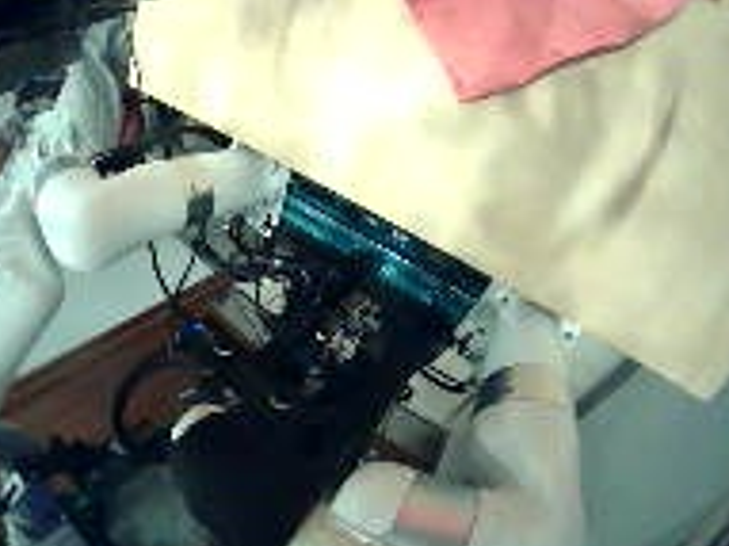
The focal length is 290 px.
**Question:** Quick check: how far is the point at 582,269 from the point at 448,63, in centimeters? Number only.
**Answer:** 24.4

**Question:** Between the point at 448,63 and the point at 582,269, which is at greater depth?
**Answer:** point at 582,269

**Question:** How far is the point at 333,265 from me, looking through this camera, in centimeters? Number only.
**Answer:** 46.6

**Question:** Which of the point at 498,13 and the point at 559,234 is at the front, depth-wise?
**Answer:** point at 498,13

